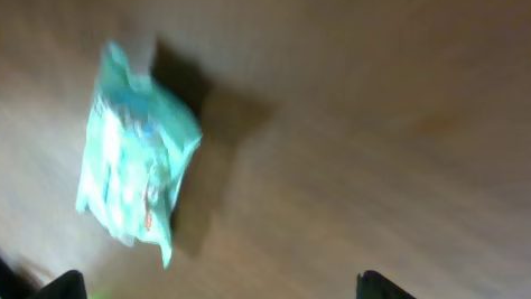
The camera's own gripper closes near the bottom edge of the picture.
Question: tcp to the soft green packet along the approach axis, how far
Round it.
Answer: 11cm.

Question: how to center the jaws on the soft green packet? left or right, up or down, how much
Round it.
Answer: Left 4cm / up 0cm.

